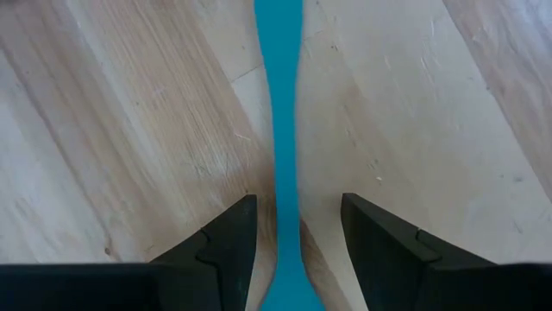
how far between point (327, 122) and the teal spoon at (282, 130)
Reply in plain English. About 0.7 in.
how far away is point (68, 218) from the camera in this shot
Reply in plain English. About 4.6 in from the camera.
Estimate the distance between the camera and point (327, 122). Reply in plain English. The depth is 4.4 in.
Is the teal spoon at (282, 130) less than 9 in out from the lens? Yes
Would you say point (103, 202) lies more than 10 in from where the camera is? No
